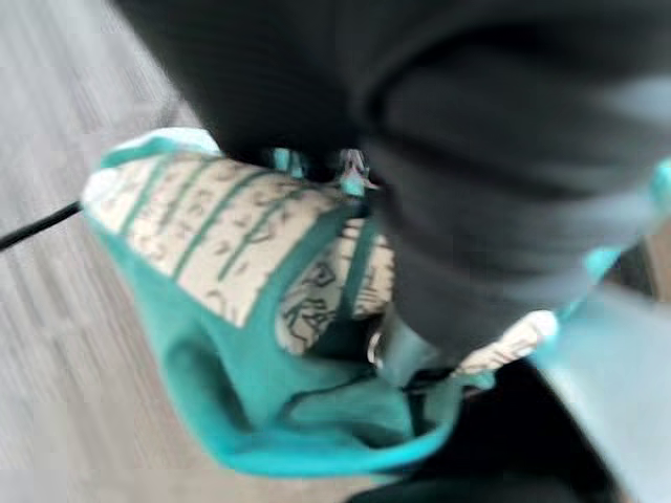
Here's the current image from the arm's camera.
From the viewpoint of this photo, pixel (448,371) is 10.6 centimeters away.
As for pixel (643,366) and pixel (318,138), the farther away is pixel (643,366).
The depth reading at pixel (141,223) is 10.3 centimeters.
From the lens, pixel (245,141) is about 9.3 centimeters away.
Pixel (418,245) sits 7.6 centimeters from the camera.
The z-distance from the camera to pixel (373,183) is 10.3 centimeters.
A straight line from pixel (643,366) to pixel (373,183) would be 13.4 centimeters long.
